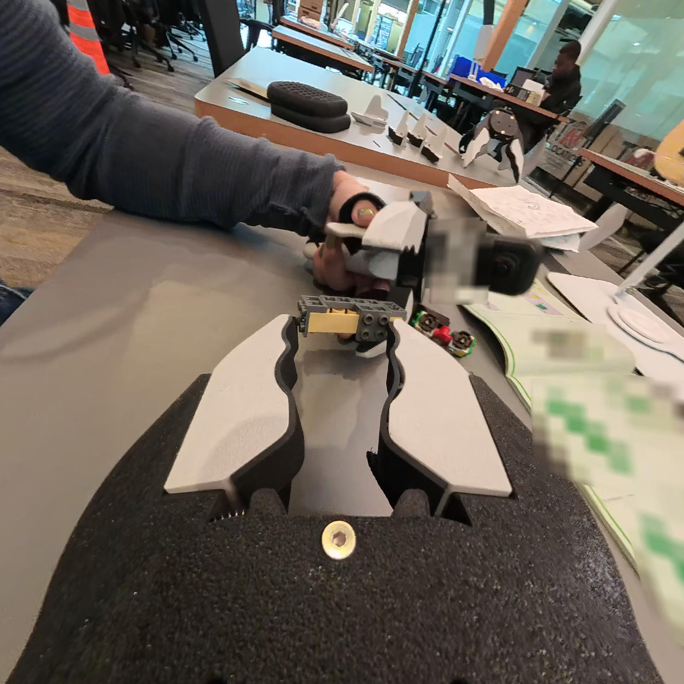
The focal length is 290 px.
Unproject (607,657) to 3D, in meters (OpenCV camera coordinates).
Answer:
(0.037, 0.044, 0.040)

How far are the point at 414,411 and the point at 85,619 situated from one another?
72mm

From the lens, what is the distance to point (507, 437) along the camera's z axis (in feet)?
0.237

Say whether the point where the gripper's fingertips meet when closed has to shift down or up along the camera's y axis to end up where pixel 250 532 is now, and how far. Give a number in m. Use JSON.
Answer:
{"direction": "down", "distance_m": 0.043}

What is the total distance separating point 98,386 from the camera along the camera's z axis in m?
0.158

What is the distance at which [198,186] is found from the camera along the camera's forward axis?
0.252m

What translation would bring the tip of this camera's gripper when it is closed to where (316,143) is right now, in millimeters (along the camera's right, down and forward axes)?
(-47, -350, 376)

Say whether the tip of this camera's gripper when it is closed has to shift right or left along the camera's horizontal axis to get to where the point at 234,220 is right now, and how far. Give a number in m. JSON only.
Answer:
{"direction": "left", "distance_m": 0.102}

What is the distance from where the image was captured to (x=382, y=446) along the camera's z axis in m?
0.073

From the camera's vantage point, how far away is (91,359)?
16.7 cm

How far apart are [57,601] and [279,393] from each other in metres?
0.054

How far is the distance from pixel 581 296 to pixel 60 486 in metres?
0.554

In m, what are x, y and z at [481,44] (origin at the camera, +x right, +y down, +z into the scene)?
(1.310, -2.795, 2.695)

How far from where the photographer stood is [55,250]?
107.2cm

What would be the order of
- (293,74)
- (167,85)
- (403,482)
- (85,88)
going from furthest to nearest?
(167,85)
(293,74)
(85,88)
(403,482)

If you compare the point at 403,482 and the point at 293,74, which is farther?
the point at 293,74

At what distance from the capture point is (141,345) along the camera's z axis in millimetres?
181

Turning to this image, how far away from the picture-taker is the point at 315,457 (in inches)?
6.43

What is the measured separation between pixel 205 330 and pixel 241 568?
182 millimetres

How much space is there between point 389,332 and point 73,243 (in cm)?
150.8

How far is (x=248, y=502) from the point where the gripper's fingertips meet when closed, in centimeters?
9.3

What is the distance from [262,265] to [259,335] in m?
0.179

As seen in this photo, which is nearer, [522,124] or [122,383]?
[122,383]

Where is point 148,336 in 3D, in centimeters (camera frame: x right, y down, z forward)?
(-12.7, -0.4, 18.7)

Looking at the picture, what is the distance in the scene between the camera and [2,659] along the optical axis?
9.4 centimetres

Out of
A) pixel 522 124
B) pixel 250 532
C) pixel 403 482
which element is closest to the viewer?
pixel 250 532

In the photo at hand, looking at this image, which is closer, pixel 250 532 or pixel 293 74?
pixel 250 532
